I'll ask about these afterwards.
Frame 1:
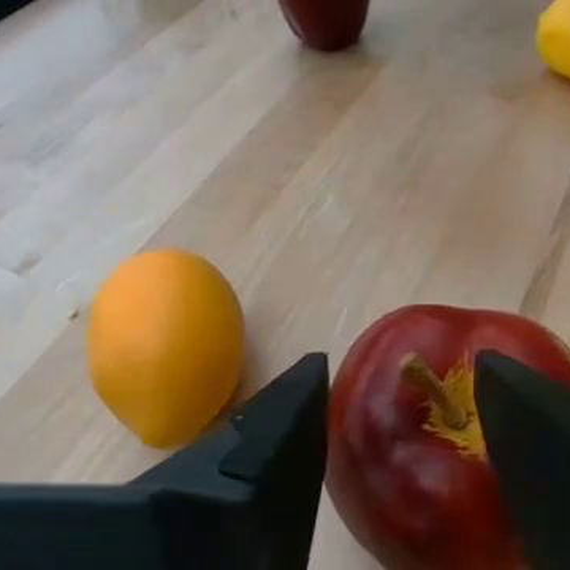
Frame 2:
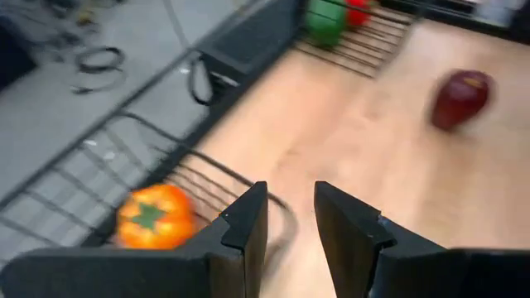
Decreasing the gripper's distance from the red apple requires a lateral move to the right.
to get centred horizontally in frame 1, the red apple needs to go left.
